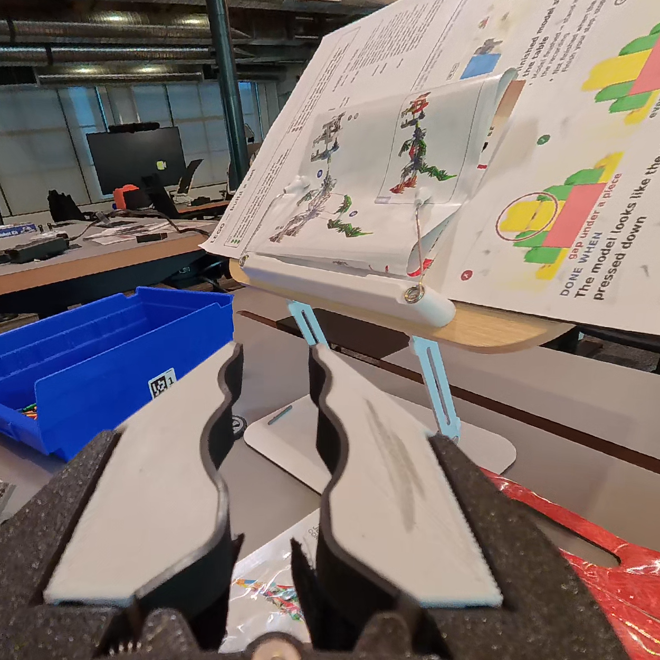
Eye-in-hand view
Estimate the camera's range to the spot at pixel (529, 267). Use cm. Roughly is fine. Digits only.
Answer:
24
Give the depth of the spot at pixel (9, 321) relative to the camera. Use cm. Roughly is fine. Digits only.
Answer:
296
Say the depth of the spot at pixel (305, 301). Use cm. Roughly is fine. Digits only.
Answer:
35
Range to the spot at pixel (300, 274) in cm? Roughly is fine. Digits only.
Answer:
32
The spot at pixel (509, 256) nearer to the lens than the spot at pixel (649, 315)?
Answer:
No.
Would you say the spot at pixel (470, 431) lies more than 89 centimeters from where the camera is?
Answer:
No.
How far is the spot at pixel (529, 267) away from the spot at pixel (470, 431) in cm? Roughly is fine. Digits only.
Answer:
22
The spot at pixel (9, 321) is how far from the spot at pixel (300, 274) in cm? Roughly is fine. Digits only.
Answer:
356
